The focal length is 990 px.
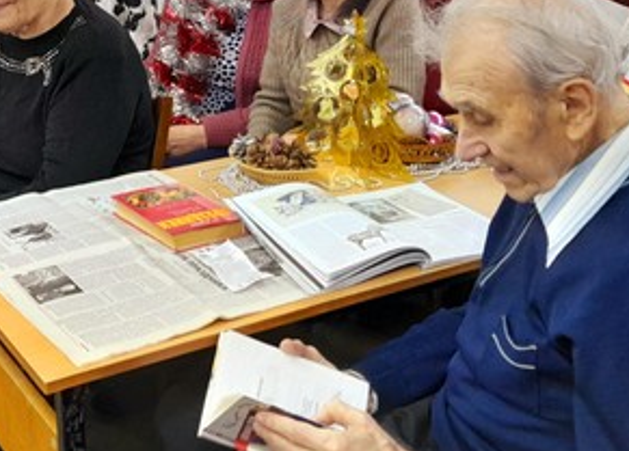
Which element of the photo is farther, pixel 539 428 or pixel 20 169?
pixel 20 169

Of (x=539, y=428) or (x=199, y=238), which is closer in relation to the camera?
(x=539, y=428)

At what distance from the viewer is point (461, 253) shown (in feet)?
5.22

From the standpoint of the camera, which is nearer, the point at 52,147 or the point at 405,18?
the point at 52,147

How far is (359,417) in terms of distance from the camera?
1.22 metres

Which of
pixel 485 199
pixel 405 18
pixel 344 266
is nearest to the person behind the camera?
pixel 344 266

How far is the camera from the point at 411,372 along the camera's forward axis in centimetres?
154

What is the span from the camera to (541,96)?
1138 millimetres

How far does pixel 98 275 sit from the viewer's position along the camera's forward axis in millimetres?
1498

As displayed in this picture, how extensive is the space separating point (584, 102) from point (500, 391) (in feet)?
1.19

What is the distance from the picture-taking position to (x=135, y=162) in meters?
2.10

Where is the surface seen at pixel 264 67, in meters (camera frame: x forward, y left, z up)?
(2.42, 0.12, 0.39)

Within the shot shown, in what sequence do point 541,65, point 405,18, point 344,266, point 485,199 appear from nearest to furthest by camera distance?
point 541,65, point 344,266, point 485,199, point 405,18

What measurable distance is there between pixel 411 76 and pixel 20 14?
0.87 m

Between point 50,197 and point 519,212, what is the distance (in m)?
0.87

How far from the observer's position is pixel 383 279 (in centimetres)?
153

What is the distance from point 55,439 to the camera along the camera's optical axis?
137cm

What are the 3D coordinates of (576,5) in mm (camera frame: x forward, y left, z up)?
(1141, -297, 253)

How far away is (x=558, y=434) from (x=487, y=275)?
263mm

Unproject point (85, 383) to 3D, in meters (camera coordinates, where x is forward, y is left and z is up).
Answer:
(1.29, 0.30, -0.21)

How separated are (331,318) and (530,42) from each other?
1663 mm

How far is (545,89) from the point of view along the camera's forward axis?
1132mm

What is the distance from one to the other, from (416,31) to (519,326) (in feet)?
3.91
